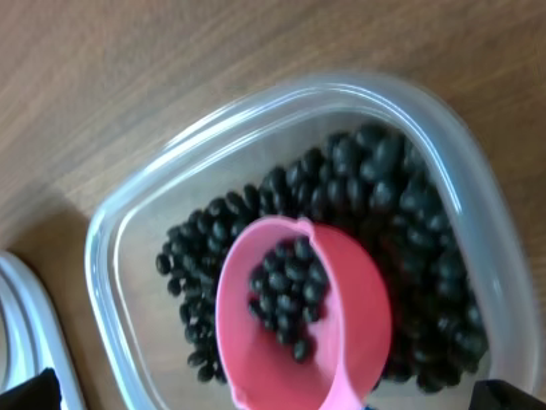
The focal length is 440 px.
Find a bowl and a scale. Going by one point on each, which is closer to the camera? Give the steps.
Bowl: at (256, 134), depth ≈ 13.3 cm
Scale: at (32, 332), depth ≈ 33.4 cm
Compare the depths: 13.3 < 33.4
Answer: bowl
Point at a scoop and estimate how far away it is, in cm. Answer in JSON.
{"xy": [295, 395], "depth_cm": 16.6}
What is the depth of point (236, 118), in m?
0.130
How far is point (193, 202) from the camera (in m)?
0.193
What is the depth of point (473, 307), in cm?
12.6
